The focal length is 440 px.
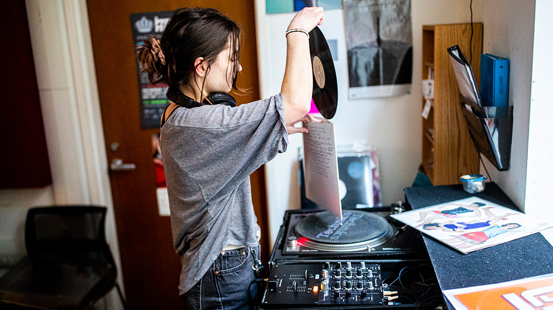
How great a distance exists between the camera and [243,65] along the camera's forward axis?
2.31m

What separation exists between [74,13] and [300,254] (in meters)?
1.85

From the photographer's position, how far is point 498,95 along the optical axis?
1.40 metres

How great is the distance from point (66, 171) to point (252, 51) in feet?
4.15

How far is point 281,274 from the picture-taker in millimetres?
1206

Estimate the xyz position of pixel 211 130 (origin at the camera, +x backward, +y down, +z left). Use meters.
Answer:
(-1.07, -0.06, 0.16)

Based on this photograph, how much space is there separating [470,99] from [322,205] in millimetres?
614

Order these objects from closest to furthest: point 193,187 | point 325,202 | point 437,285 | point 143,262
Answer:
point 437,285 → point 193,187 → point 325,202 → point 143,262

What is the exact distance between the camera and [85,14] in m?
2.37

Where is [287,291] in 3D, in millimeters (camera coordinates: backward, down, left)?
(-1120, 347, -29)

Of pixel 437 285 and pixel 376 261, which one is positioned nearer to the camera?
pixel 437 285

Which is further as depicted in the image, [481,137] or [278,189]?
[278,189]

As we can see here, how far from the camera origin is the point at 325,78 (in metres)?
1.34

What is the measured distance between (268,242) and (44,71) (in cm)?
154

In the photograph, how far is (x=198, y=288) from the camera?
127cm

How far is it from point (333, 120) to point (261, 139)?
119 centimetres

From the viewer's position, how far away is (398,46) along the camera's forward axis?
2102 millimetres

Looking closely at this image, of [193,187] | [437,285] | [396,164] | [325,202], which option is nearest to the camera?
[437,285]

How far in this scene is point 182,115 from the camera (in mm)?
1120

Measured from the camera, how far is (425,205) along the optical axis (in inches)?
57.1

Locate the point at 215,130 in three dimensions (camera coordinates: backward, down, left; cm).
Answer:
(-107, -6, 15)

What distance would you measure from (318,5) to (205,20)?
3.49 feet
